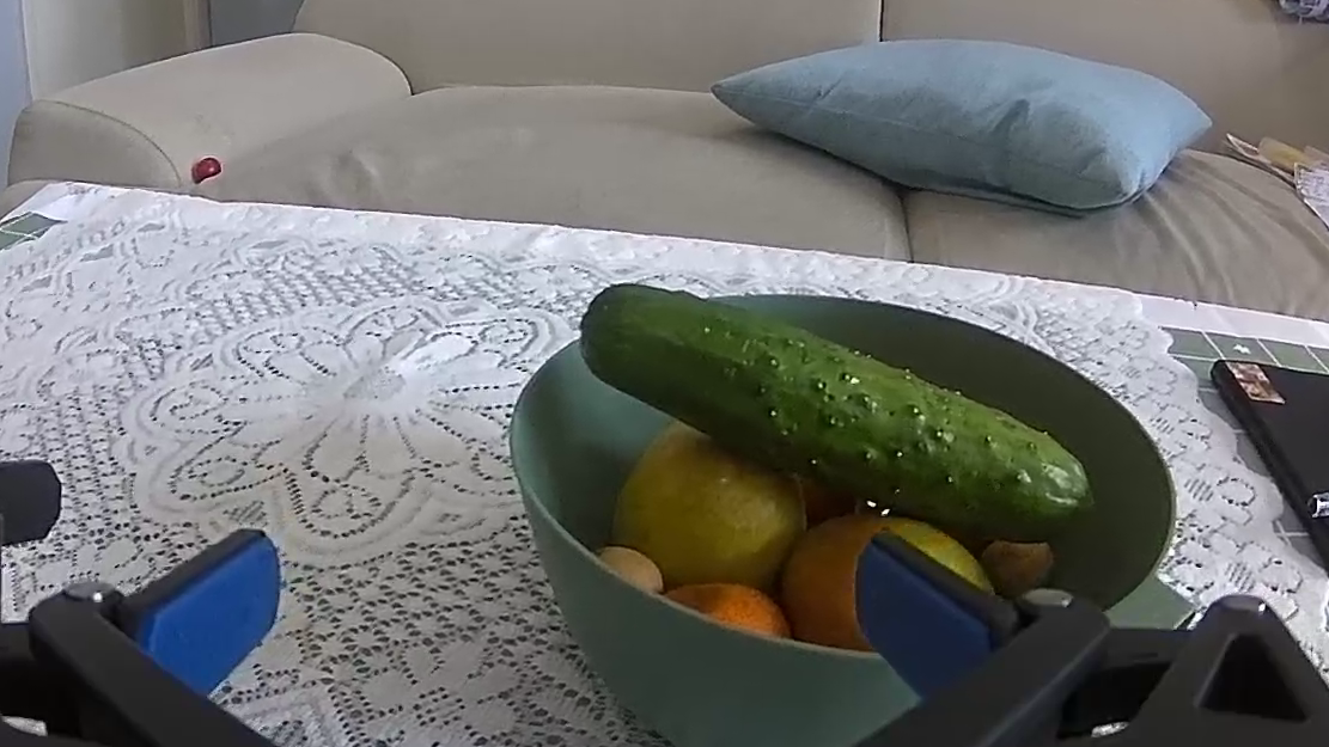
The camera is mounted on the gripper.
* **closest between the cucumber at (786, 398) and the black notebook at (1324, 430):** the cucumber
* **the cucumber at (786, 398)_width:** 4 cm
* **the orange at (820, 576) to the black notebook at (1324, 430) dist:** 35 cm
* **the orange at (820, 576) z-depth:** 24 cm
